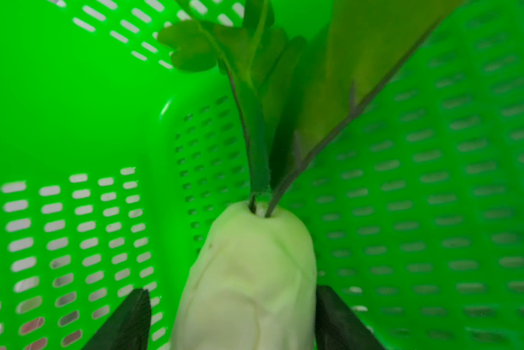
Operator: What lateral correction lines the TCP up with the green basket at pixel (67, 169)?
Robot: 7.2 cm left
Operator: How far past the fingertips, in the pointing direction, is the green basket?
Robot: 4.2 cm
Operator: Left/right offset of the white oblong vegetable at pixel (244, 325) with respect to the end effector?
Robot: 0.5 cm right
